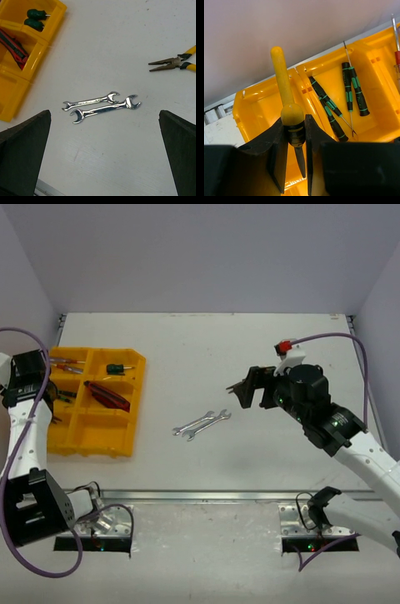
**How far in front of the end effector tip, along its axis, is the wrenches at pixel (102,109)?
[A] 7.8 centimetres
[B] 16.0 centimetres**
B

**In which direction and by how much should the end effector translate sideways to align with the wrenches at pixel (102,109)?**
Left by 0.6 centimetres.

